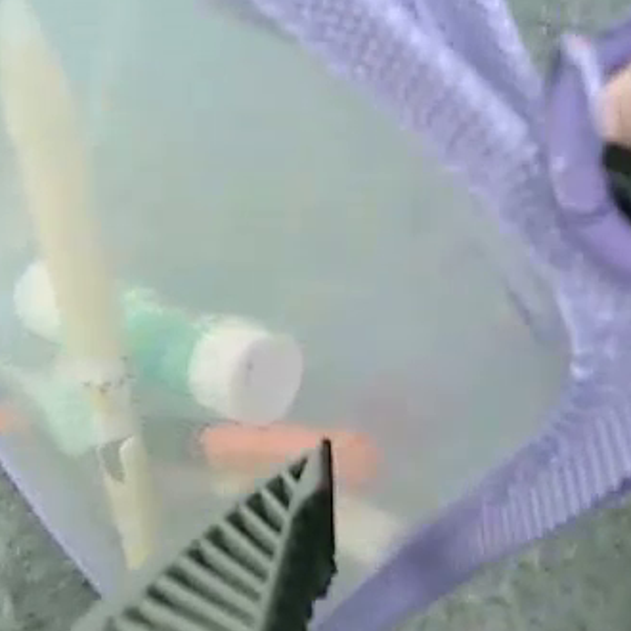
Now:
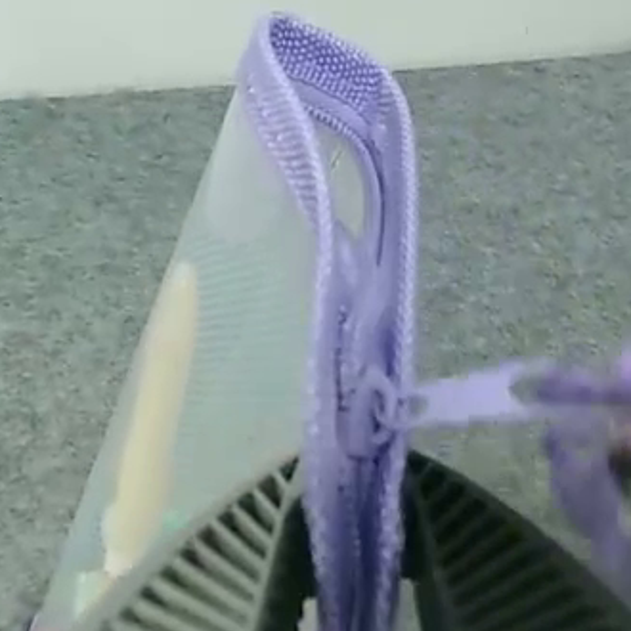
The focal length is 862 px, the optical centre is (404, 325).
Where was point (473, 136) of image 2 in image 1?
out of view
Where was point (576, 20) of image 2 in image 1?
out of view
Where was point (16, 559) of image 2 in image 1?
out of view
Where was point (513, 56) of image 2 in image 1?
out of view
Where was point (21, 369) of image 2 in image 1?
out of view
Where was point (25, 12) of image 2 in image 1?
out of view
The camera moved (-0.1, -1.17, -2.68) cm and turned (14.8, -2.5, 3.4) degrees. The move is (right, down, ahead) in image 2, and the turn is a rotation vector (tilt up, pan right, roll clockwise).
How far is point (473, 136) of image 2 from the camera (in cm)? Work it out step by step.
In image 1: out of view, so can't triangulate
Depth by eye: about 55.5 cm
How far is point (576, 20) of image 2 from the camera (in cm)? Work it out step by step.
In image 1: out of view, so can't triangulate
Depth by eye: about 63.7 cm
